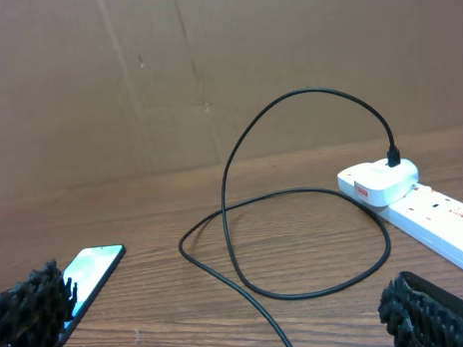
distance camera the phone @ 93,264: 0.439 m
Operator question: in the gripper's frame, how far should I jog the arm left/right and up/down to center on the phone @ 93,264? 0.196 m left / 0.231 m down
